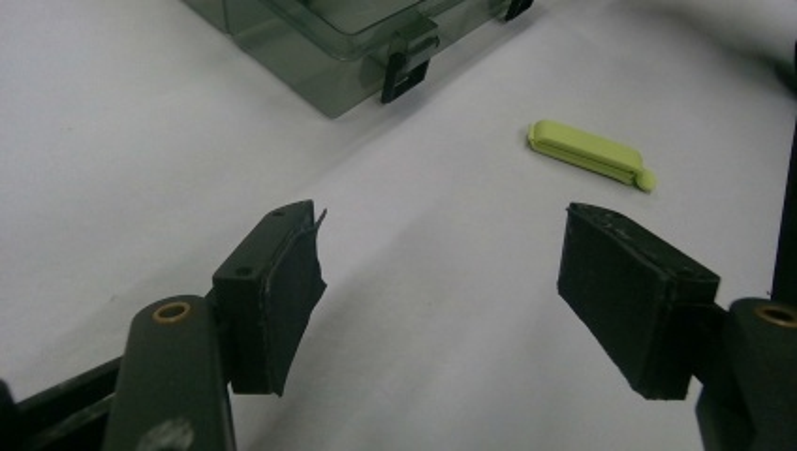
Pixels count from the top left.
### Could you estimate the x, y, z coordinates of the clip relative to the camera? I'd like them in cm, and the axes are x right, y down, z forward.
8.9, -3.2, 18.8

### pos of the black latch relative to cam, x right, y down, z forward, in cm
0.3, -6.3, 16.7

